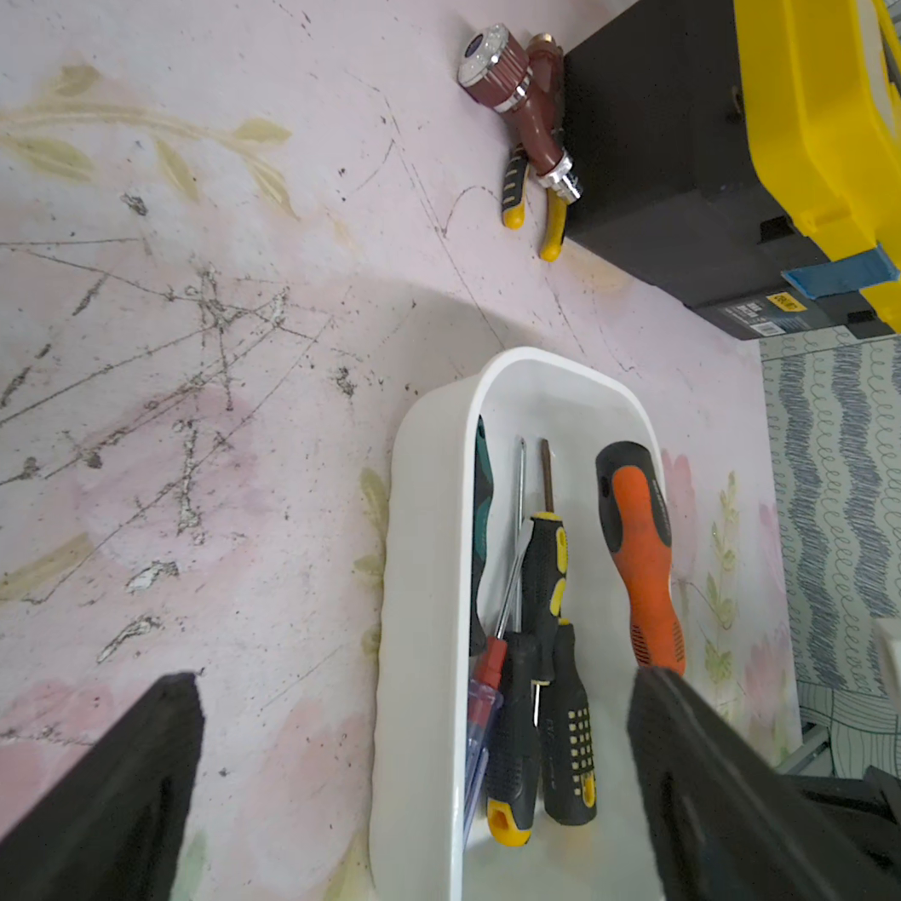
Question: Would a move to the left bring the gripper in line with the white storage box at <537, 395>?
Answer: No.

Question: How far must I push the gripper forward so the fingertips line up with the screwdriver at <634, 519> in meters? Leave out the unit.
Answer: 0.149

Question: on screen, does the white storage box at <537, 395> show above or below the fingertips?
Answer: Above.

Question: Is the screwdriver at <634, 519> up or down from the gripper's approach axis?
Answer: down

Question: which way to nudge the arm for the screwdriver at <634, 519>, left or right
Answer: right

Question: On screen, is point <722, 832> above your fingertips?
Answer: No.

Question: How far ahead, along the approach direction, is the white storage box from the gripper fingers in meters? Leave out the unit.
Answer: 0.222

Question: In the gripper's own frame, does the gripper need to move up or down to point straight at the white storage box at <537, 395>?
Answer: down

